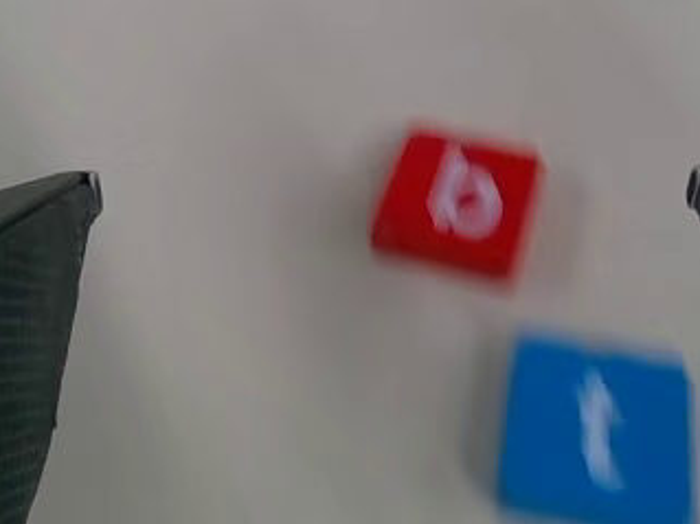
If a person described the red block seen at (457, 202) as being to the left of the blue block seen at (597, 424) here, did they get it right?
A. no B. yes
B
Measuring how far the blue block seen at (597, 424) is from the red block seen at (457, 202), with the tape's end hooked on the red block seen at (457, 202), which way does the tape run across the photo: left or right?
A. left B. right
B
